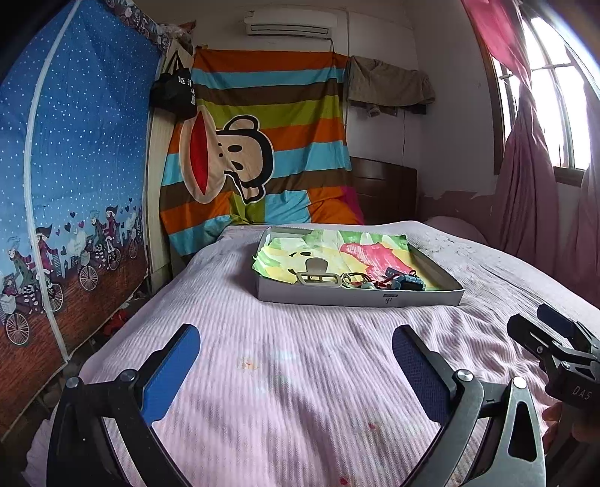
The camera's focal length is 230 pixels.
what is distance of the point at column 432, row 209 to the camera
about 156.2 cm
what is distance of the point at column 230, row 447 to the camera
about 10.5 cm
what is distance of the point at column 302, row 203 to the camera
about 137.2 cm
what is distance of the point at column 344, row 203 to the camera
about 147.5 cm
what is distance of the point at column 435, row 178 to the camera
about 149.1 cm
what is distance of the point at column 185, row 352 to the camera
about 9.3 cm
